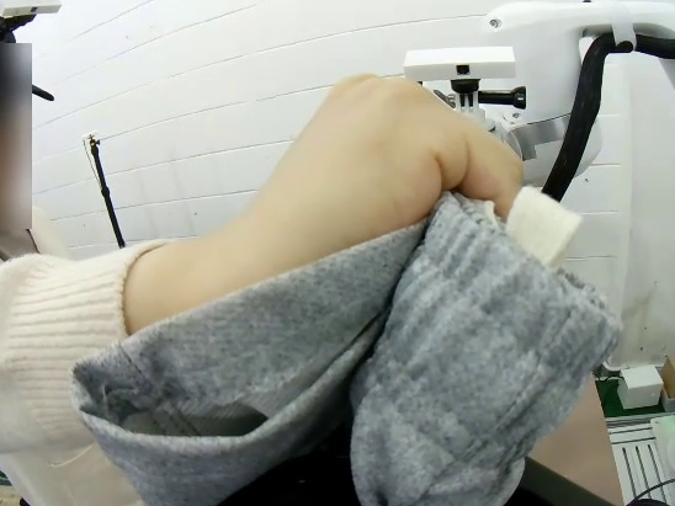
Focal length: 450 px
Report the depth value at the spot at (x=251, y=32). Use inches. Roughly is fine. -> About 65in
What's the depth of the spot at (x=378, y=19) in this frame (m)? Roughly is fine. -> About 1.53m
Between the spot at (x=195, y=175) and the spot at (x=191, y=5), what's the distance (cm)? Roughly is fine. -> About 77cm
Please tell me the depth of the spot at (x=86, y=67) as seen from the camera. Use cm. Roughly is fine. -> About 184cm
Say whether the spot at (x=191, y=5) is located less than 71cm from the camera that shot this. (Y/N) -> N
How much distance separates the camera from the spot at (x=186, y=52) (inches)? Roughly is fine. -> About 68in
